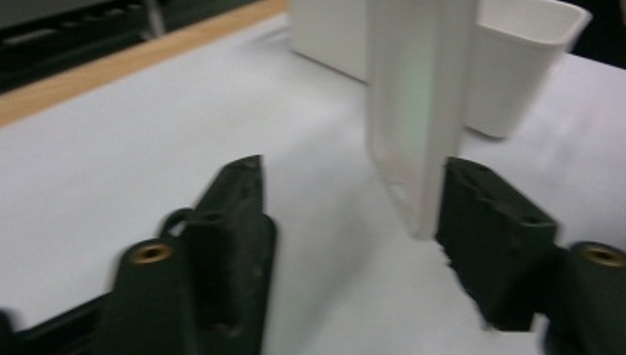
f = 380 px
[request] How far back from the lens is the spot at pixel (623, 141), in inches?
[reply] 13.2
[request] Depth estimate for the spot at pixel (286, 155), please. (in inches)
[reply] 12.3
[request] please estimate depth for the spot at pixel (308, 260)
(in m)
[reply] 0.241
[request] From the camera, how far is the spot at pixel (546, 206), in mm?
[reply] 276
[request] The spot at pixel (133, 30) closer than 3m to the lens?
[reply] Yes
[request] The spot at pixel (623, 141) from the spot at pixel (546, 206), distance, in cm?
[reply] 13.3
